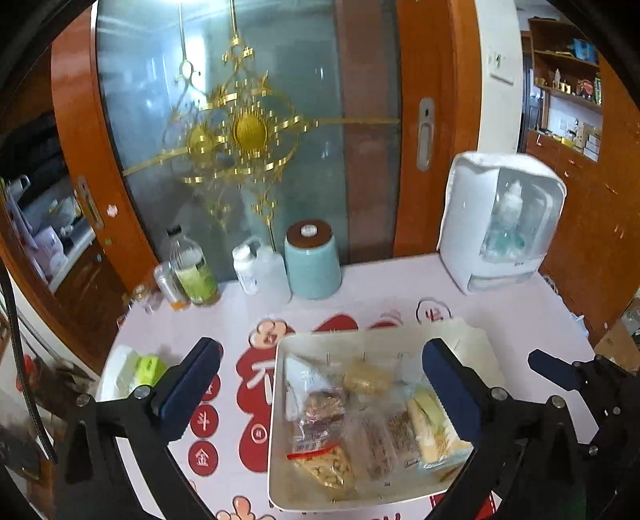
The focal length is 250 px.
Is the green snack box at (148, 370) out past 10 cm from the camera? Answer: Yes
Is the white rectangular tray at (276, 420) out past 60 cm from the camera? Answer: No
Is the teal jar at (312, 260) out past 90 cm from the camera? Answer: No
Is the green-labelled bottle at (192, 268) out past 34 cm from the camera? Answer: Yes
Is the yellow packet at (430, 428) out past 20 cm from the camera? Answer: Yes
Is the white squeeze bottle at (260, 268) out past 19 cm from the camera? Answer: Yes
